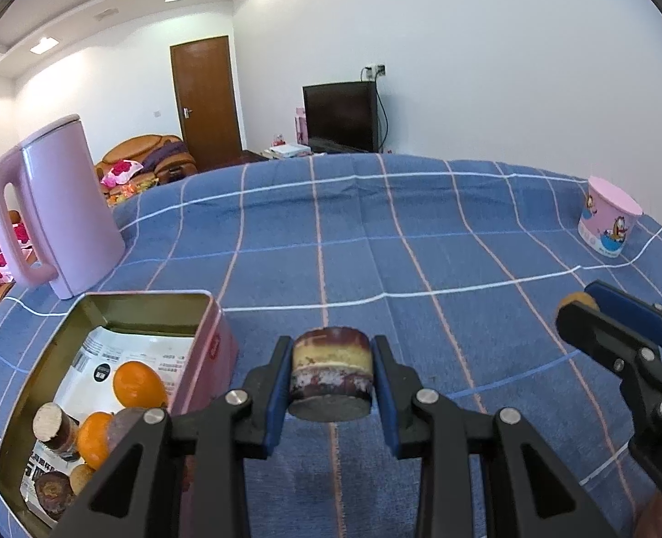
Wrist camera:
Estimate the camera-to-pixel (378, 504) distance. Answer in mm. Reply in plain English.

Its depth is about 99 millimeters.

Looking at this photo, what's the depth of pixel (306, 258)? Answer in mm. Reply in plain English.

Maybe 270 millimeters.

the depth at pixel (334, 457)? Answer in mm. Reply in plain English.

About 123 millimeters from the camera.

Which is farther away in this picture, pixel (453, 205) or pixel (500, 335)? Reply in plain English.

Pixel (453, 205) is deeper.

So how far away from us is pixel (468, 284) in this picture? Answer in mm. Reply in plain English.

I'd say 226 millimeters.

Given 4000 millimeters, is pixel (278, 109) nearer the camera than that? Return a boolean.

true

